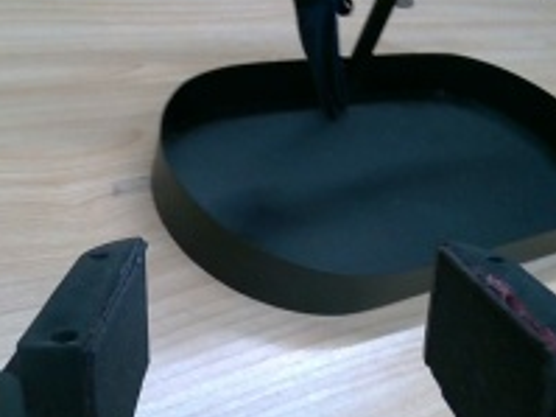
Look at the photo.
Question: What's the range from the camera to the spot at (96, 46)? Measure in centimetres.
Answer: 37.3 centimetres

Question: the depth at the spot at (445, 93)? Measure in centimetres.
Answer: 45.1 centimetres

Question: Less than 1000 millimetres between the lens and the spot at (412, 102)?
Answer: Yes

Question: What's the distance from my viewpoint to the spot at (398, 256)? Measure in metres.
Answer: 0.314 metres

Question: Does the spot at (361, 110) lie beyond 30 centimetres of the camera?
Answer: Yes

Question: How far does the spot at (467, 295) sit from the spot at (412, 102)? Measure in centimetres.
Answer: 35.8 centimetres

